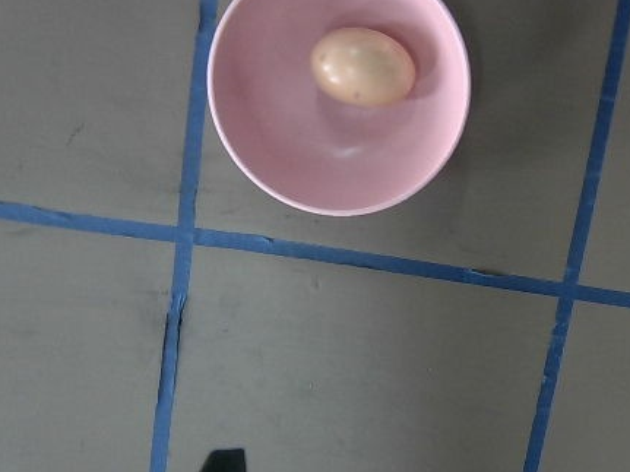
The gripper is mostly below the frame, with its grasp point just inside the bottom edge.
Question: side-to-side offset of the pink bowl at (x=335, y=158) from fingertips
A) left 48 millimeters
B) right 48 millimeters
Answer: A

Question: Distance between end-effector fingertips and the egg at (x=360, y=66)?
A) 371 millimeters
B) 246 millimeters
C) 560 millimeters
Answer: B

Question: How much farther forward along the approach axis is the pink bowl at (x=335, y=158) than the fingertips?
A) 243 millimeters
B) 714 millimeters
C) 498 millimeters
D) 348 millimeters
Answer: A

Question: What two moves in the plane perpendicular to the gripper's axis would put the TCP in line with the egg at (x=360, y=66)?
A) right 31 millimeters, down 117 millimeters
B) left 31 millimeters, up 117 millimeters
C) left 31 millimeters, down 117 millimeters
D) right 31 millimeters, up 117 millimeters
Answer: B

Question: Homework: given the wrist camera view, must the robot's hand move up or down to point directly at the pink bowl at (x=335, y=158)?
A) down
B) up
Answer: B

